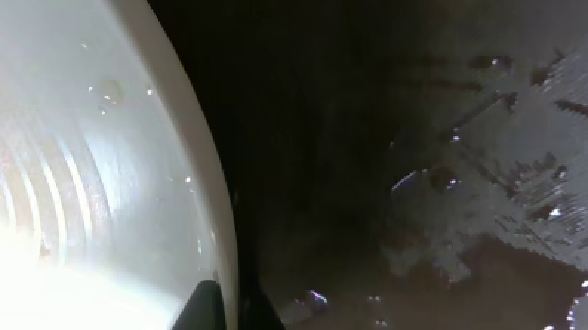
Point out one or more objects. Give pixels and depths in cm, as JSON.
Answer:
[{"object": "wet tray", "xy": [501, 120], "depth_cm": 7.0}]

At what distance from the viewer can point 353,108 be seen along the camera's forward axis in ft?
0.244

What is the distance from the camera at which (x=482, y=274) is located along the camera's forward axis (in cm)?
8.3

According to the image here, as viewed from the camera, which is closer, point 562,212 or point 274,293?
point 562,212

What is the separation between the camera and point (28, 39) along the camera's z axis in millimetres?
77

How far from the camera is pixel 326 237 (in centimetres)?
8.7

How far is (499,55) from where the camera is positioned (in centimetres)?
6.6

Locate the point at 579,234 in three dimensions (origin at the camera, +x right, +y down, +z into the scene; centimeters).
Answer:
(4.1, 1.0, 7.5)

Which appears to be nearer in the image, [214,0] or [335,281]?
[214,0]

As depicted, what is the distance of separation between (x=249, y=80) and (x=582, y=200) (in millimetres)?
51

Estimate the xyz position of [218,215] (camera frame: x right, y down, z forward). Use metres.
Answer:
(-0.014, 0.009, 0.087)

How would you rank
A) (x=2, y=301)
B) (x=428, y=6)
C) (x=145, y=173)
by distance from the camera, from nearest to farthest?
1. (x=428, y=6)
2. (x=145, y=173)
3. (x=2, y=301)

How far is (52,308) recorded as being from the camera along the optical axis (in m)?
0.110

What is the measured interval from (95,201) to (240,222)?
0.096 ft

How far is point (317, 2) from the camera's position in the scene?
0.068 metres

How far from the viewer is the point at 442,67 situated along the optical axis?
0.068 meters

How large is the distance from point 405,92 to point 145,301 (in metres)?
0.067

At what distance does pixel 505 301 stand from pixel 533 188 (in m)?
0.021
